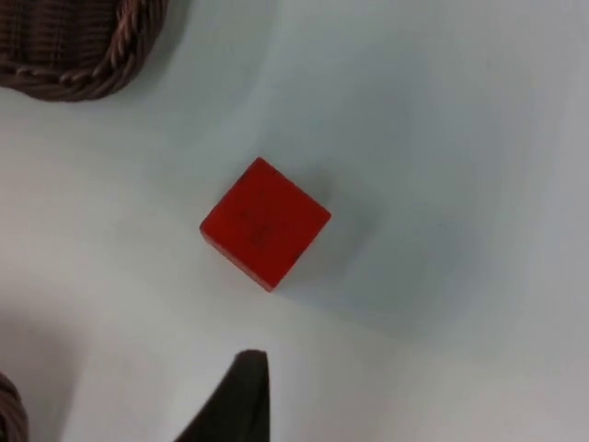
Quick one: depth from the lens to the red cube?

28.5 cm.

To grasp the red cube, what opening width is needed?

Probably around 5.0 cm.

